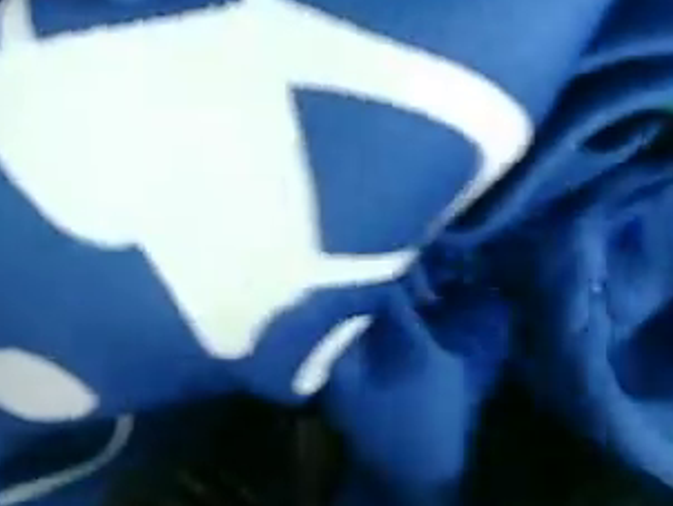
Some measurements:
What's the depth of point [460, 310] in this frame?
0.112 meters, roughly.
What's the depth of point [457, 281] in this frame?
0.114 meters, roughly.
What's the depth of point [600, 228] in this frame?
0.106 meters, roughly.
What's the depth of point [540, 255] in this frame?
0.109 meters, roughly.
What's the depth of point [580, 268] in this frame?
0.105 meters, roughly.
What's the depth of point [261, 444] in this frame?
0.113 meters, roughly.
